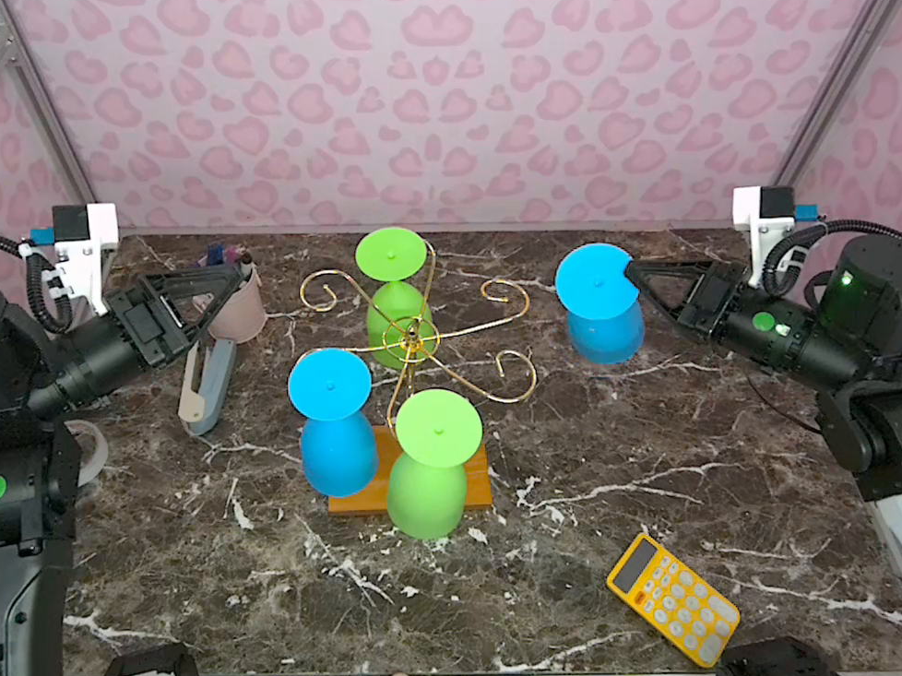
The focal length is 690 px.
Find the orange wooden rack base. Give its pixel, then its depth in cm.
(478, 478), 91.8 cm
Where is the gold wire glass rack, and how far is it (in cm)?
(417, 338), 68.7 cm
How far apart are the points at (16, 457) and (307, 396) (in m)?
0.24
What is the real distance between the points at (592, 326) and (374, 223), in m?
0.62
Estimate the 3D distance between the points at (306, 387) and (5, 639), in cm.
29.5
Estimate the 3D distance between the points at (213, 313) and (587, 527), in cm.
60.2
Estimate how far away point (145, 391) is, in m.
1.02
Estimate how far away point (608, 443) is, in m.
0.96
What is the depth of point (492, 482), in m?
0.93
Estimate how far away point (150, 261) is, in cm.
118.9
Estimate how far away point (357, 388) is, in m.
0.63
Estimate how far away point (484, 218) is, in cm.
123.9
